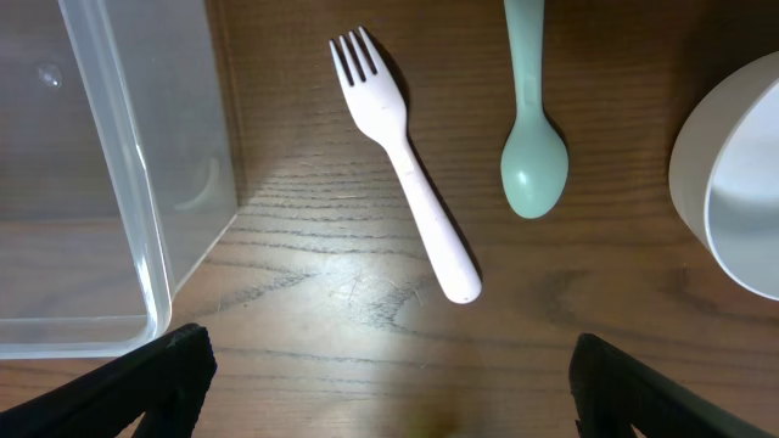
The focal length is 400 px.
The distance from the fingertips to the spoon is 6 in.
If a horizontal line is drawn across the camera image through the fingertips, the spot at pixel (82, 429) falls below it.
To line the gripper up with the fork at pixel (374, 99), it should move 0 in to the left and 2 in up.
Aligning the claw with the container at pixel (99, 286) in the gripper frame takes 7 in to the left and 3 in down.
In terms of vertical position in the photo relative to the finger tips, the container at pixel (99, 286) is further up.
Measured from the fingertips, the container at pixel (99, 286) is 9 in away.
